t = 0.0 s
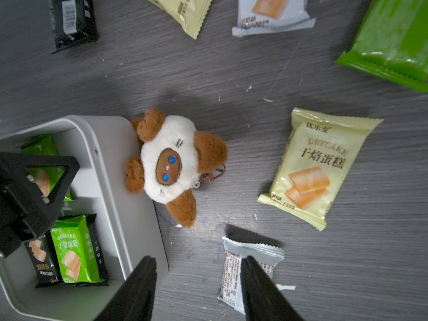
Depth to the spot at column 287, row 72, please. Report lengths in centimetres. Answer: approximately 14.6 cm
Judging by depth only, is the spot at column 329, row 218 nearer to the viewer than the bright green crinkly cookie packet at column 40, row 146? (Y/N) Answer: Y
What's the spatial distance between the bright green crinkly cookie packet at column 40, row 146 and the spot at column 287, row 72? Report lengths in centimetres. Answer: approximately 26.0 cm
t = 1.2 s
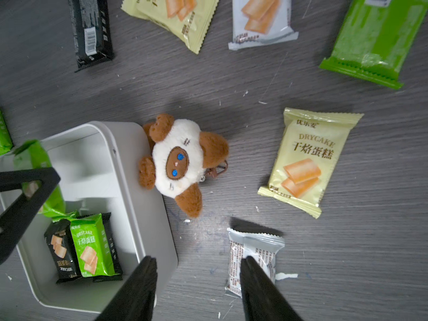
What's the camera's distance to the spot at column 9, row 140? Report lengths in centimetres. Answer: approximately 26.8 cm
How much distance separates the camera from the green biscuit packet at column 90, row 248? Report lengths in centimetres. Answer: approximately 21.0 cm
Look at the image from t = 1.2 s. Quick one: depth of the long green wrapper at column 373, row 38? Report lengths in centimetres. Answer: approximately 13.6 cm
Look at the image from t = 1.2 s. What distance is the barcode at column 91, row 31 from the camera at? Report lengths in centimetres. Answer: approximately 19.1 cm
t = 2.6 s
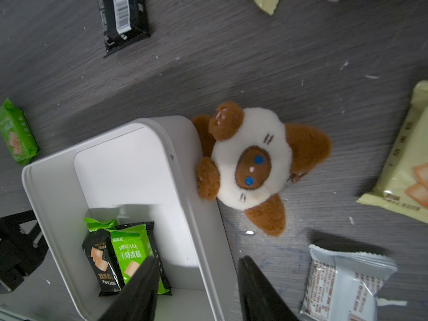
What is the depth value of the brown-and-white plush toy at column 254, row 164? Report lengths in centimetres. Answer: approximately 12.4 cm
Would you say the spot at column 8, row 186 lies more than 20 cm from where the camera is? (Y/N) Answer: Y
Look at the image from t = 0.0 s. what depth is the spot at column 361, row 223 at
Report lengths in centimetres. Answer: approximately 15.4 cm
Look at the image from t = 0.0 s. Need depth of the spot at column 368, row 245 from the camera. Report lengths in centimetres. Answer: approximately 15.6 cm
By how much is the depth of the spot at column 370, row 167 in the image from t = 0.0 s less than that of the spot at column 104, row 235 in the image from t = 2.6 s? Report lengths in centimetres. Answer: 5.8 cm
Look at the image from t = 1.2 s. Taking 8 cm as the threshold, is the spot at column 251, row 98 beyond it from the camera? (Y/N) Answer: Y
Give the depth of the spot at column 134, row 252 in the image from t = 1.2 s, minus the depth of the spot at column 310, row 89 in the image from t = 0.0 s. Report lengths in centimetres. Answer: 9.2 cm
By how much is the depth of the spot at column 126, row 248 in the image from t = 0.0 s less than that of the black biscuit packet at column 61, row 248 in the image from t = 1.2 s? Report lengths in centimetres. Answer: 7.9 cm
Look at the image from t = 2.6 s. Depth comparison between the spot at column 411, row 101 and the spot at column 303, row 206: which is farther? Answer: the spot at column 303, row 206
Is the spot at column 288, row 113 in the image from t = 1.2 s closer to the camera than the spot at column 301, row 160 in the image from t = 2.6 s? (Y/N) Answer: N
